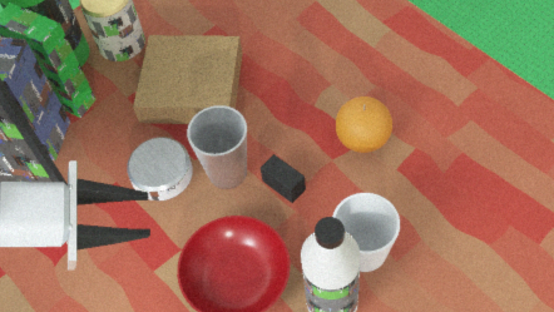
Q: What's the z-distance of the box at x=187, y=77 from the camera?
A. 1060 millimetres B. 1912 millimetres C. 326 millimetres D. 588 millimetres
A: A.
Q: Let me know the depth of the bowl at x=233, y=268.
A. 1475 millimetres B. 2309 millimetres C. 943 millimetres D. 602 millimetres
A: C.
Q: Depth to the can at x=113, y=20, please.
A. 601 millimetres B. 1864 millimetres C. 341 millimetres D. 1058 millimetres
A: D.
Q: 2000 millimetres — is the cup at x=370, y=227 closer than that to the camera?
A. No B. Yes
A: B.
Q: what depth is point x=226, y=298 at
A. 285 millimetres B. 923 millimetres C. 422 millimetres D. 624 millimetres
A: B.
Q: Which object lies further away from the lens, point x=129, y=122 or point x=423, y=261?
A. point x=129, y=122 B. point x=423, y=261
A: A.
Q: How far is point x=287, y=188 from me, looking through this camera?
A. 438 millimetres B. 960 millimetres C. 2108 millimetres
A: B.
